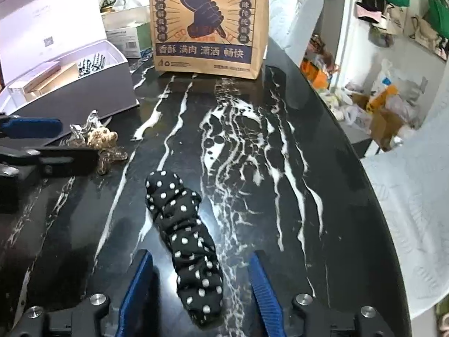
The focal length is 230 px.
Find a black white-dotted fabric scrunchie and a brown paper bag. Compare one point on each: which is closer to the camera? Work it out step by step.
Black white-dotted fabric scrunchie: at (173, 204), depth ≈ 13.4 cm
Brown paper bag: at (186, 9), depth ≈ 22.5 cm
Depths: 13.4 < 22.5
Closer to the camera: black white-dotted fabric scrunchie
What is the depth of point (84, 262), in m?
0.13
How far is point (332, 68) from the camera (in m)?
1.46
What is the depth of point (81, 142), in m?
0.18
